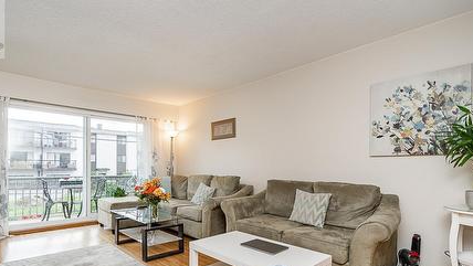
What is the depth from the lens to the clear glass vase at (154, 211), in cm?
326.4
